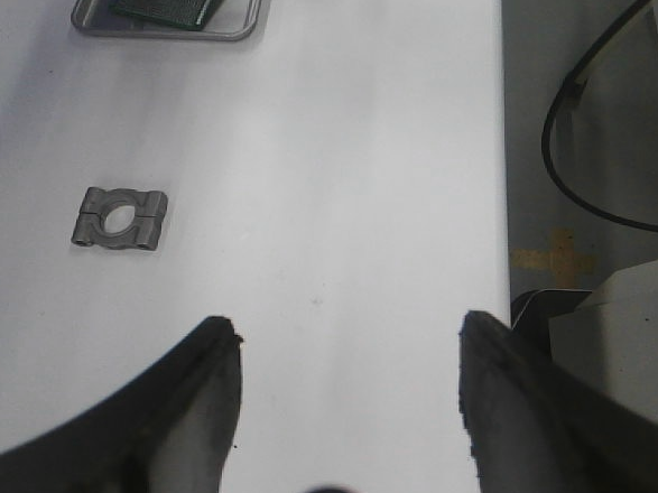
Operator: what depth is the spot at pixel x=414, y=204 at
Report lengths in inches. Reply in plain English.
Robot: 13.6 inches, roughly.
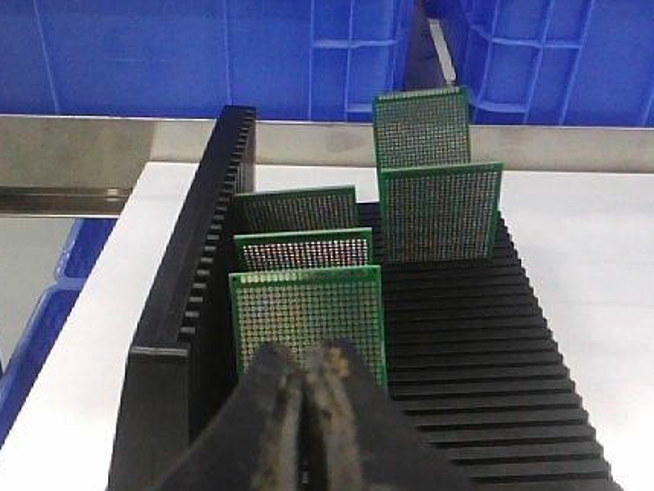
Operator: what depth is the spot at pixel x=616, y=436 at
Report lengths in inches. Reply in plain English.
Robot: 14.0 inches, roughly.
